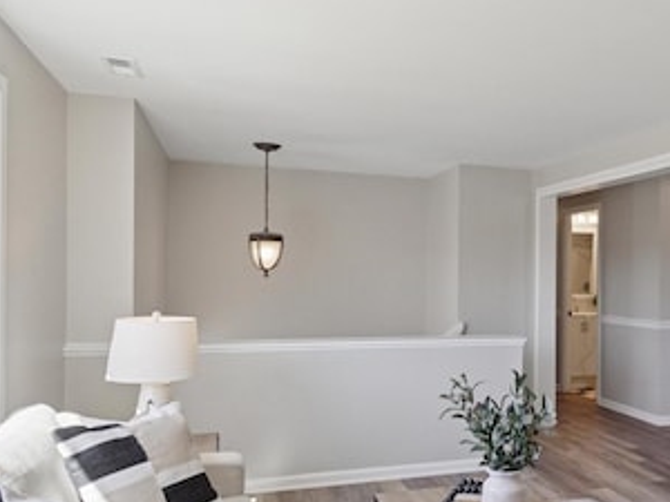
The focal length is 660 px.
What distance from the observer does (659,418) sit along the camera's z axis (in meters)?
5.57

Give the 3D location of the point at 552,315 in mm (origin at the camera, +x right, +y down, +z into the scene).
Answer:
(1940, 578, 5595)

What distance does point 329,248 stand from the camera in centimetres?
640

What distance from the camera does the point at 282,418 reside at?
434 cm

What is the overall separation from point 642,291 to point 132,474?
16.9 feet

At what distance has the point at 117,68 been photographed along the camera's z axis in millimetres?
3448

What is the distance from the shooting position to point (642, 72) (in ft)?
9.54

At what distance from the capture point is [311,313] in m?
6.37

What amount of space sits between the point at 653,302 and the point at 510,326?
1466 millimetres

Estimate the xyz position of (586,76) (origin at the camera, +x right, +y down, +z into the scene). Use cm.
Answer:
(122, -85, 305)

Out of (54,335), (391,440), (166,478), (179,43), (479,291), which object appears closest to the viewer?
(166,478)

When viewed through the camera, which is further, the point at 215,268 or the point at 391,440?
the point at 215,268

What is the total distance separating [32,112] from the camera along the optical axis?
3.34 m

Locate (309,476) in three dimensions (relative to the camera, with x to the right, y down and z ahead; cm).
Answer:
(-14, 146, 433)

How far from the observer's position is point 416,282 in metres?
6.55

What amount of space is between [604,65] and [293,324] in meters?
4.11

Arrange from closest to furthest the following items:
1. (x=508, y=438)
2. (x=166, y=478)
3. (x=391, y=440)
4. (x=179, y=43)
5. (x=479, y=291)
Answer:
(x=508, y=438) < (x=166, y=478) < (x=179, y=43) < (x=391, y=440) < (x=479, y=291)

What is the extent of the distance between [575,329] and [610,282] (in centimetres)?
136

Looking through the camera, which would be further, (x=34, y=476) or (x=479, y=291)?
(x=479, y=291)

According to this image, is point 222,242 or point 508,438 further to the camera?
point 222,242

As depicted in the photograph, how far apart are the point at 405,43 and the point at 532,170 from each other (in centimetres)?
322

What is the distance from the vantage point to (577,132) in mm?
4178

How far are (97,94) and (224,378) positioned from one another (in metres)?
1.77
